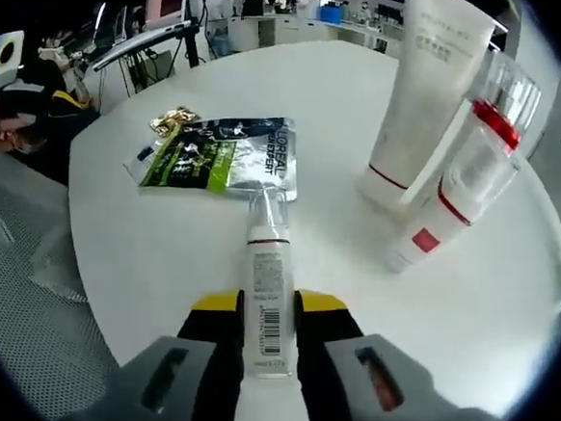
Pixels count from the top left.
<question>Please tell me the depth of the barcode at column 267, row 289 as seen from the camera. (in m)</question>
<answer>0.10 metres or so.</answer>
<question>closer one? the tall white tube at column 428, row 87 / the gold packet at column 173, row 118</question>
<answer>The tall white tube is closer to the camera.</answer>
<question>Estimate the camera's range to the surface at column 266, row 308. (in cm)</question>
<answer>Its depth is about 10 centimetres.</answer>
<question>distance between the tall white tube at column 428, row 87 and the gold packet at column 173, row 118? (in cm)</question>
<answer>Somewhere around 30 centimetres.</answer>
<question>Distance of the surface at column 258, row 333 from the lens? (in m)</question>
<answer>Approximately 0.09 metres.</answer>
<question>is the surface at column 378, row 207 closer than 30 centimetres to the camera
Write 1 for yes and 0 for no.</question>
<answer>1</answer>
